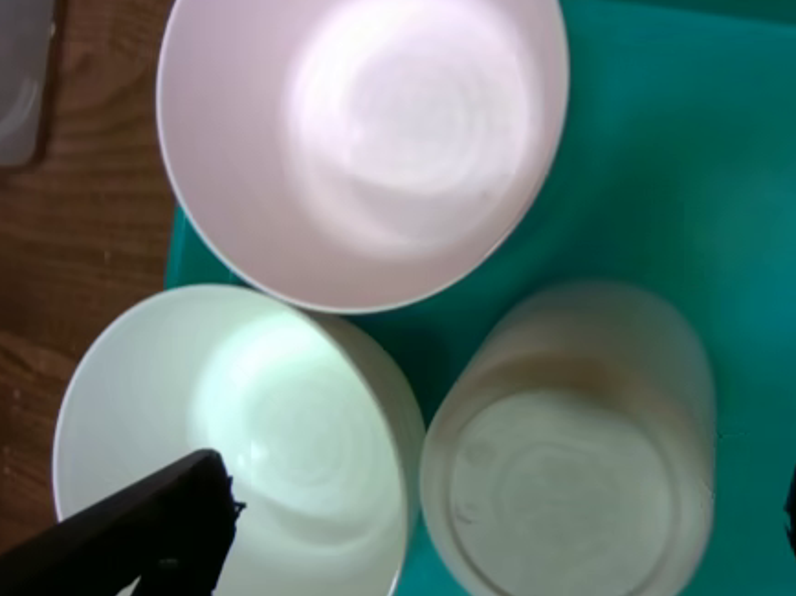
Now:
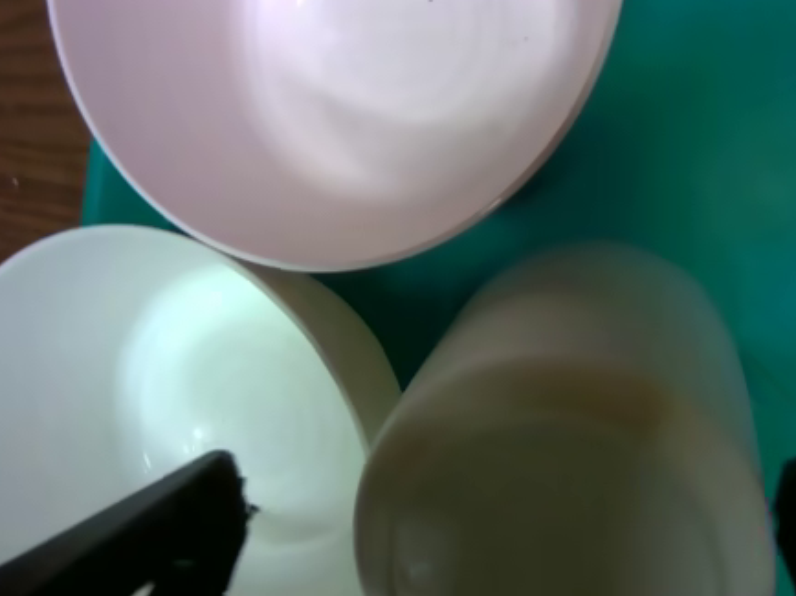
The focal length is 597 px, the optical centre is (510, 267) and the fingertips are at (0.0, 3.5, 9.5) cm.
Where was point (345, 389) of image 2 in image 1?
[382, 407]
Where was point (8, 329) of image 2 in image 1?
[116, 370]
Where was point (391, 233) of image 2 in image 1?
[411, 282]
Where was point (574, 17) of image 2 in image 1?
[541, 111]
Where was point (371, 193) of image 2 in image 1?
[394, 252]
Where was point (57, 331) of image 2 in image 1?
[150, 371]
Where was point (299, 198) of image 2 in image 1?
[338, 258]
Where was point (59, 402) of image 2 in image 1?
[148, 429]
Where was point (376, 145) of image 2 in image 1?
[396, 214]
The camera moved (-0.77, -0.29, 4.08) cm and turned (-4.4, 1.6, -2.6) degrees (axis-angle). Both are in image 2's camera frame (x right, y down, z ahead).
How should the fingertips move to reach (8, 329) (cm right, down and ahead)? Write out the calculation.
Match in image 1: (116, 370)
Lens distortion: small
Without the rotation = (116, 370) rotated by (4.4, -1.6, 2.6) degrees = (92, 306)
Shift in x = 92 - 8 = 84 px
Pixels from centre = 92 - 510 = -418 px
Depth = (focal length * move right - pixels from centre * move ahead) / shift = (597 * (-0.77) - (-418) * 4.08) / 84 = (-459.69 - (-1705.44)) / 84 = 1245.75 / 84 = 14.8 cm
Right of the camera ~ -12.6 cm
Down from the camera ~ 1.6 cm
From the fingertips = (right, down, depth) - fingertips = (-12.6, 1.6, 14.8) - (0.0, 3.5, 9.5) = (-12.6, -1.9, 5.3) cm
Between the fingers? no
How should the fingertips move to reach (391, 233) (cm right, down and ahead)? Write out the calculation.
Match in image 1: (411, 282)
Lens distortion: small
Without the rotation = (411, 282) rotated by (4.4, -1.6, 2.6) degrees = (394, 231)
Shift in x = 394 - 391 = 3 px, too small to triangulate
Depth ~ 12.6 cm
Right of the camera = (x - centre x) * depth / focal length = (391 - 510) * 12.6 / 597 = -2.5 cm
Down from the camera = (y - centre y) * depth / focal length = (233 - 267) * 12.6 / 597 = -0.7 cm
From the fingertips = (right, down, depth) - fingertips = (-2.5, -0.7, 12.6) - (0.0, 3.5, 9.5) = (-2.5, -4.2, 3.1) cm
Between the fingers? no
